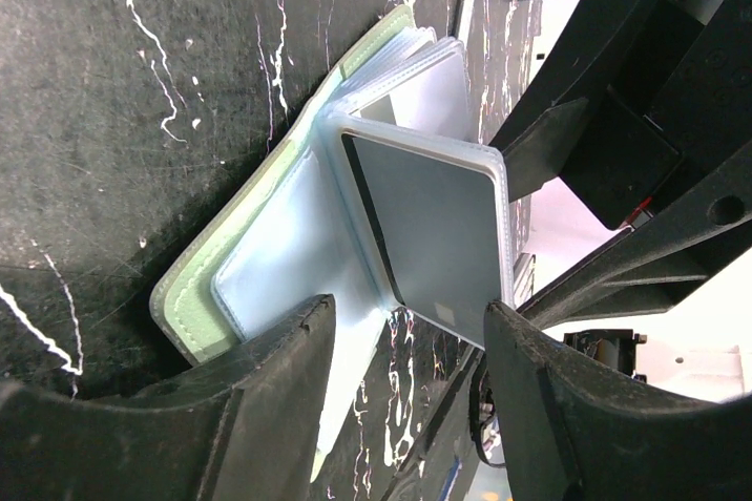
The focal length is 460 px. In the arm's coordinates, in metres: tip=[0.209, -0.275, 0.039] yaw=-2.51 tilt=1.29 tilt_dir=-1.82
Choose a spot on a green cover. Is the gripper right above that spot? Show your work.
Green cover: pixel (191, 321)
Where the gripper would land: (350, 299)
Error right in the picture ≈ -0.065 m
Error up in the picture ≈ 0.015 m, after correcting for the viewing angle (in raw pixels, the point is below the landing spot)
Picture right, in the arm's axes = (cos(yaw), sin(yaw)) = (cos(-2.51), sin(-2.51)) = (-0.807, -0.590)
Picture up, in the arm's axes = (-sin(yaw), cos(yaw)) = (0.590, -0.807)
Move = error right × picture right + error up × picture up = -0.065 × (-0.807, -0.590) + 0.015 × (0.590, -0.807) = (0.061, 0.026) m
Goal = tip + move = (0.209, -0.275) + (0.061, 0.026) = (0.270, -0.249) m
Length of the move = √(0.061² + 0.026²) = 0.066 m
Lined up (within 0.02 m)? 0.066 ≥ 0.02, so no
